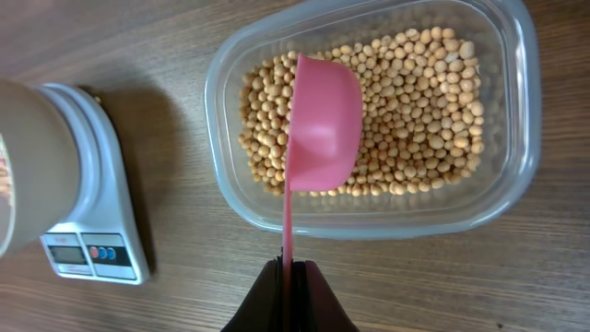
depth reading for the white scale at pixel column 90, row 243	324 millimetres
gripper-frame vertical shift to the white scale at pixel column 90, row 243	down: 141 millimetres
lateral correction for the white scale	left: 221 millimetres
